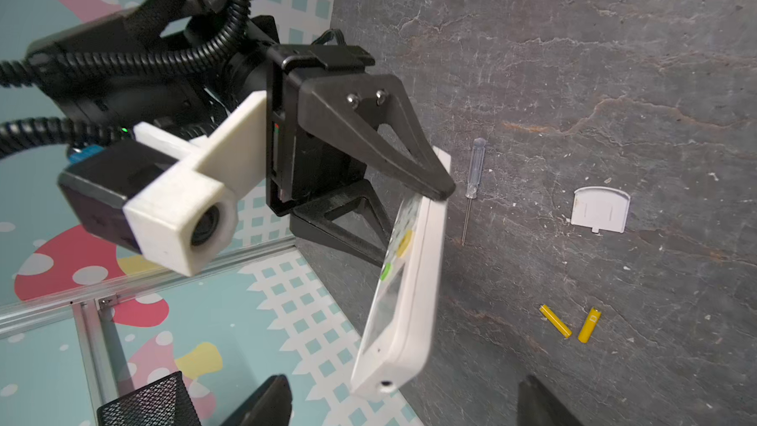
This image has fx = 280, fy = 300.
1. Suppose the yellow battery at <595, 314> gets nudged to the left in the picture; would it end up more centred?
yes
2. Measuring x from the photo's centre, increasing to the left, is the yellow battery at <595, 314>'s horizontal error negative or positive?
negative
